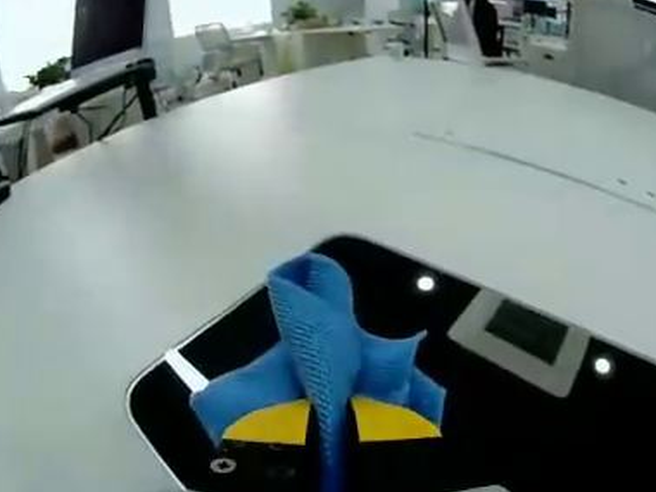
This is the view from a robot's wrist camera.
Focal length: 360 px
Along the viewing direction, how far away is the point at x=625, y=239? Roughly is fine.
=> 8 inches.
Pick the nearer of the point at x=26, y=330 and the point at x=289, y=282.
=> The point at x=289, y=282.
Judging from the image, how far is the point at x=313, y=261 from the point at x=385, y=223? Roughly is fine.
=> 4 inches.
